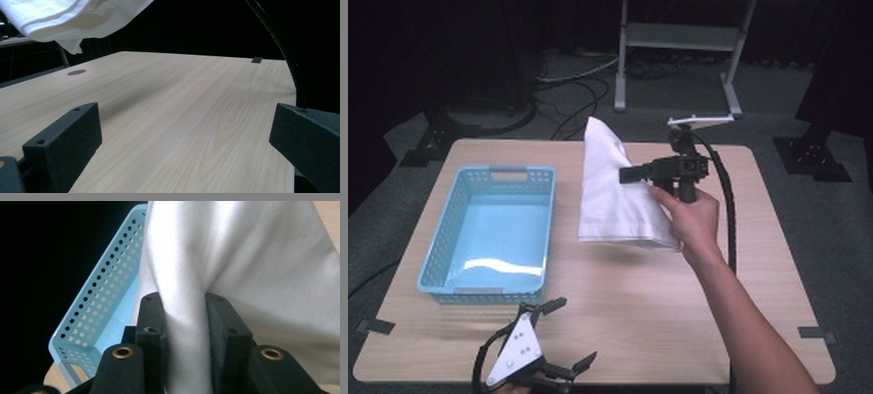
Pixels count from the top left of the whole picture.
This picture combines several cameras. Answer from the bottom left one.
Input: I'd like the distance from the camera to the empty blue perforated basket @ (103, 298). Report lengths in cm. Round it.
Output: 46 cm
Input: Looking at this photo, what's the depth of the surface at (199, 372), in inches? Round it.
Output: 3 in
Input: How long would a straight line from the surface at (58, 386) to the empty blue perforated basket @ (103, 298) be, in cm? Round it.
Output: 21 cm
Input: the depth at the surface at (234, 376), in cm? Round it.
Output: 8 cm
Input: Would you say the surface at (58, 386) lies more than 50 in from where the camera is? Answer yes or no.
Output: No
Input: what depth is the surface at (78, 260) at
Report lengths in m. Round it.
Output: 0.93 m
